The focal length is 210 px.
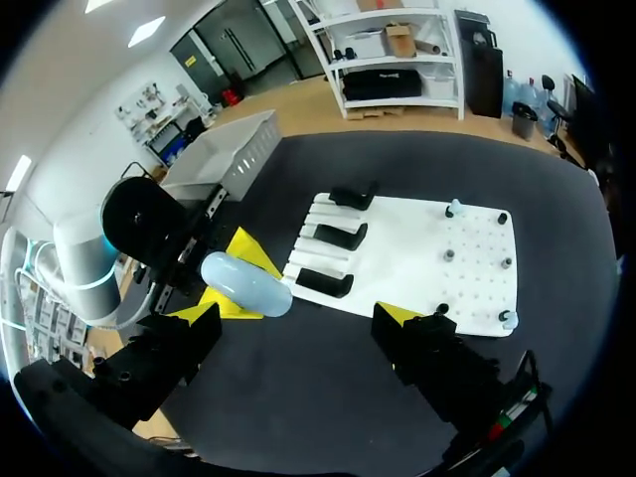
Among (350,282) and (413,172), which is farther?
(413,172)

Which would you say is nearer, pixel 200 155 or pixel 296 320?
pixel 296 320

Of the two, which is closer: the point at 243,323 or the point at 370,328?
the point at 370,328

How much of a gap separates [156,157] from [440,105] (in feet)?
13.041

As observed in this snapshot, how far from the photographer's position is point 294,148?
440 millimetres

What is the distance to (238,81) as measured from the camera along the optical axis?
129.45 inches

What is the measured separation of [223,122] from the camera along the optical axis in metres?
3.267

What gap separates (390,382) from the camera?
158 mm

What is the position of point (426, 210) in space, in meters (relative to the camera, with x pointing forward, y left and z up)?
(0.237, -0.156, 0.028)

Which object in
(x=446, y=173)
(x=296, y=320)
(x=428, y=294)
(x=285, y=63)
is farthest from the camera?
(x=285, y=63)

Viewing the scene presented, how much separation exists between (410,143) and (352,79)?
1.748 meters

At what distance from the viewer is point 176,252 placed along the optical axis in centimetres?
15.7

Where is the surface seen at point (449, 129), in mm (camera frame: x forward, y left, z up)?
(1233, -1154, 816)

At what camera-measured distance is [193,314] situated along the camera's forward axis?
3.22 inches

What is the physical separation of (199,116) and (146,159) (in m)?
1.363

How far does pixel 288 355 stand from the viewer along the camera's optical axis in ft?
0.705

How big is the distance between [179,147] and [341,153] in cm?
372.5

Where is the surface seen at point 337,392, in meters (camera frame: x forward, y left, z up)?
(0.172, -0.034, -0.168)

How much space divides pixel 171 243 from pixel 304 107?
2.592m

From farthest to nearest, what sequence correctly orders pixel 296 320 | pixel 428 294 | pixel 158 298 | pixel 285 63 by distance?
1. pixel 285 63
2. pixel 296 320
3. pixel 428 294
4. pixel 158 298

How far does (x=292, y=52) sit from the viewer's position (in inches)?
100.92

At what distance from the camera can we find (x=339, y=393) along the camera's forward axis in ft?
0.561

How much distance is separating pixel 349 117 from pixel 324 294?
6.412 feet
